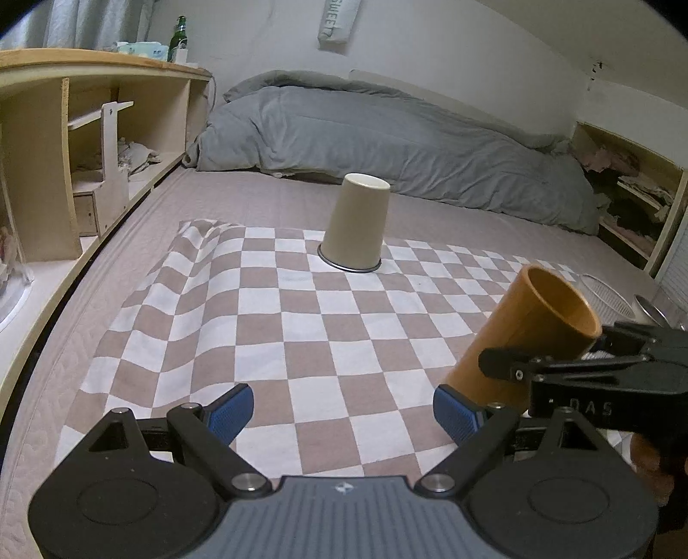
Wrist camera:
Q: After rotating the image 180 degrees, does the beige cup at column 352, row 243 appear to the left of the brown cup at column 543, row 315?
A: No.
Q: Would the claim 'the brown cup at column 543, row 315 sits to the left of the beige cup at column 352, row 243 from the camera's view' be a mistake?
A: Yes.
